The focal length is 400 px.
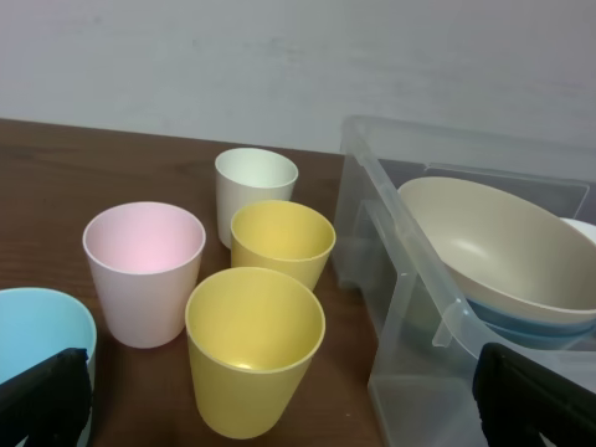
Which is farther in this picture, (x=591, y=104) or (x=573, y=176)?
(x=591, y=104)

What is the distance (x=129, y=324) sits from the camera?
10.14 inches

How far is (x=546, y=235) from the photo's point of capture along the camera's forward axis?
35.4 centimetres

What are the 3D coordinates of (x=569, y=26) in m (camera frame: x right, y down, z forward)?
(0.373, -0.271, 0.573)

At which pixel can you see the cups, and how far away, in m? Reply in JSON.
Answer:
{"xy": [247, 391], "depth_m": 0.201}

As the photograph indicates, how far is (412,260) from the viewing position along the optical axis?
0.21 meters

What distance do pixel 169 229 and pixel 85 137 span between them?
1.081 feet

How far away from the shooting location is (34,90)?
51.5 centimetres

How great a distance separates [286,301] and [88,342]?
0.11 metres

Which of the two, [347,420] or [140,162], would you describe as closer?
[347,420]

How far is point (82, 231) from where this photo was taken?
369 mm

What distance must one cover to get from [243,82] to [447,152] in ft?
0.97

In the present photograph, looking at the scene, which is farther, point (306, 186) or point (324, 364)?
point (306, 186)

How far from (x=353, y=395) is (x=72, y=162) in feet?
1.34

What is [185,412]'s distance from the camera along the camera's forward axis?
24.7 cm

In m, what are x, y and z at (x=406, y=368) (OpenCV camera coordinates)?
(0.064, 0.085, 0.240)

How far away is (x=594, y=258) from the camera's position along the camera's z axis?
31.3cm

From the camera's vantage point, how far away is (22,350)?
8.14 inches
